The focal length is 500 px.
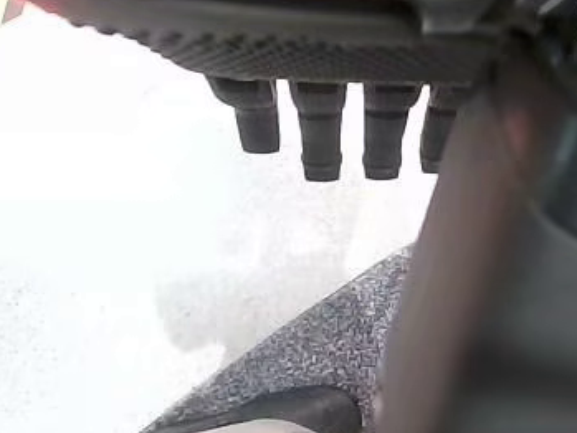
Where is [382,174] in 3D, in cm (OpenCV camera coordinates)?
(3.4, -1.5, 17.4)

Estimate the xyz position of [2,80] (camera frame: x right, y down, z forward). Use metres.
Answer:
(-0.302, -0.147, 0.579)

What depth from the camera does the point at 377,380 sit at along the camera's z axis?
1.673 feet

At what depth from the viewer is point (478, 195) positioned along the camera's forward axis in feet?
0.22

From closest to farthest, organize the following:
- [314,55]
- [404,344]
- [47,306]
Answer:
[314,55], [404,344], [47,306]

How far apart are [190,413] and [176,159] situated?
0.859ft

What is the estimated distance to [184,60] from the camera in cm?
8.2

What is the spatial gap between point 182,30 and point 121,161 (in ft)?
1.71

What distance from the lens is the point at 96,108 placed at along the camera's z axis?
575 millimetres

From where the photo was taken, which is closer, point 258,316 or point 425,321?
point 425,321

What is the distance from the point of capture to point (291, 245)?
0.55 meters

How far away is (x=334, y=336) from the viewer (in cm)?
52.1

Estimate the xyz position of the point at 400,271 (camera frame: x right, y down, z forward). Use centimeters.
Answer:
(12.4, 6.0, 53.8)

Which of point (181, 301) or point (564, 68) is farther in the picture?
point (181, 301)

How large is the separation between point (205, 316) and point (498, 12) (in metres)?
0.50

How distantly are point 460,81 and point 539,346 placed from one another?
4.2cm

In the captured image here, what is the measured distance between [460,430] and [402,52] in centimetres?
6.7

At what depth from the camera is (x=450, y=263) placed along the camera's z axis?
0.245 ft

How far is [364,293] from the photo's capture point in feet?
1.75

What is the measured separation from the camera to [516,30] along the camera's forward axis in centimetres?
5.8

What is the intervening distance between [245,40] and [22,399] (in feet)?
1.75

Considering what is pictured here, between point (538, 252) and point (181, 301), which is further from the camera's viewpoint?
point (181, 301)

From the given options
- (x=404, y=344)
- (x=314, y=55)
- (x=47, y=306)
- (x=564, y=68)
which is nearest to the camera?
(x=564, y=68)
